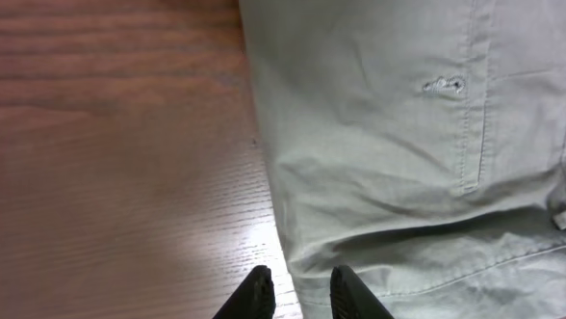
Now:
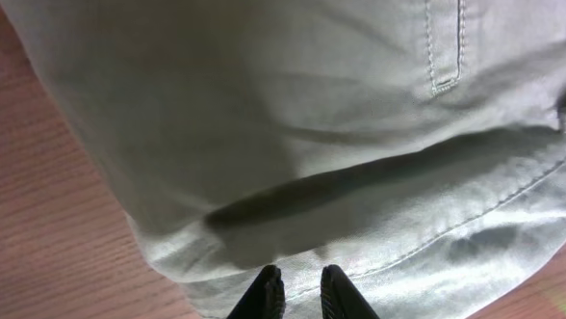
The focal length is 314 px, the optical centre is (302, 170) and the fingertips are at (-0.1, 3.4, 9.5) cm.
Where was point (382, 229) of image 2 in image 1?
[419, 266]
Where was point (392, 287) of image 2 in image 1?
[423, 309]
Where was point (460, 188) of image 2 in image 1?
[470, 249]
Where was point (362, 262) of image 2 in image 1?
[406, 285]
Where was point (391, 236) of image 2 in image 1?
[424, 271]
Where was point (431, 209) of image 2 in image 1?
[450, 259]
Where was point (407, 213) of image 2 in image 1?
[435, 258]
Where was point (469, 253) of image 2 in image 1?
[477, 298]
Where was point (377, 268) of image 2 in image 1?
[416, 292]
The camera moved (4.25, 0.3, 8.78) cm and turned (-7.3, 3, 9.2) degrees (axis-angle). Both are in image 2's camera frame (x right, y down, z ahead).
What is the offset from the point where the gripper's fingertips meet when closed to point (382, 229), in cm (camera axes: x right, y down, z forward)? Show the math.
In image 1: (419, 266)
Lens distortion: small
With the camera's turn undone = (419, 266) rotated by (7.3, -3, -9.2) degrees = (408, 205)
Shift in x = 408 - 382 = 26 px
Pixels from centre = 408 - 302 = 106 px
Depth = (focal length * move right - pixels from centre * move ahead) / shift = (314 * 4.25 - 106 * 8.78) / 26 = (1334.5 - 930.68) / 26 = 403.82 / 26 = 15.5 cm
Right of the camera = (x - centre x) * depth / focal length = (382 - 302) * 15.5 / 314 = 3.9 cm
Down from the camera = (y - centre y) * depth / focal length = (229 - 170) * 15.5 / 314 = 2.9 cm
From the fingertips = (right, down, depth) - fingertips = (3.9, 2.9, 15.5) - (-0.1, 3.4, 9.5) = (4.0, -0.5, 6.0) cm
Is that point where the fingertips would close? no
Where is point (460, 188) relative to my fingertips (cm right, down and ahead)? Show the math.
In image 1: (470, 249)
Lens distortion: small
With the camera's turn undone = (470, 249) rotated by (7.3, -3, -9.2) degrees = (453, 181)
Shift in x = 453 - 460 = -7 px, too small to triangulate
Depth by eye ≈ 15.5 cm
Right of the camera = (x - centre x) * depth / focal length = (460 - 302) * 15.5 / 314 = 7.8 cm
Down from the camera = (y - centre y) * depth / focal length = (188 - 170) * 15.5 / 314 = 0.9 cm
From the fingertips = (right, down, depth) - fingertips = (7.8, 0.9, 15.5) - (-0.1, 3.4, 9.5) = (7.9, -2.5, 6.0) cm
Is that point where the fingertips would close? no
